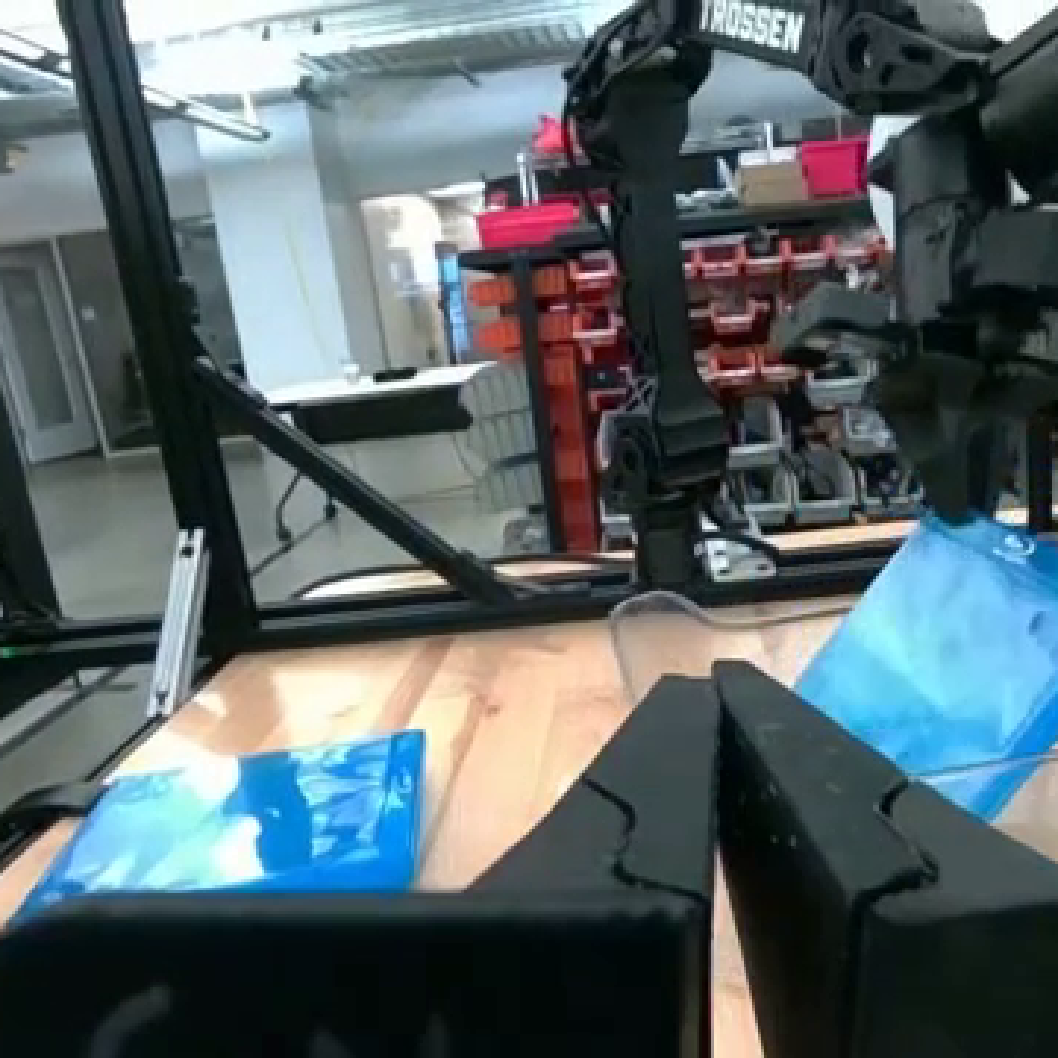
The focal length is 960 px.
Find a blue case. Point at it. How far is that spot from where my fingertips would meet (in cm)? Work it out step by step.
Where the fingertips would meet: at (717, 694), depth: about 10.9 cm
Blue case: at (277, 821), depth: about 45.4 cm
Forward = object depth - fingertip depth = 45.4 - 10.9 = 34.5 cm
Right of the fingertips: about -17.5 cm
Down from the fingertips: about 11.9 cm
Distance = sqrt(forward^2 + right^2 + down^2) = sqrt(34.5^2 + (-17.5)^2 + 11.9^2) = 40.5 cm
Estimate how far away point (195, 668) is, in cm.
73.3
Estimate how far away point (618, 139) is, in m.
0.645
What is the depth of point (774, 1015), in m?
0.079
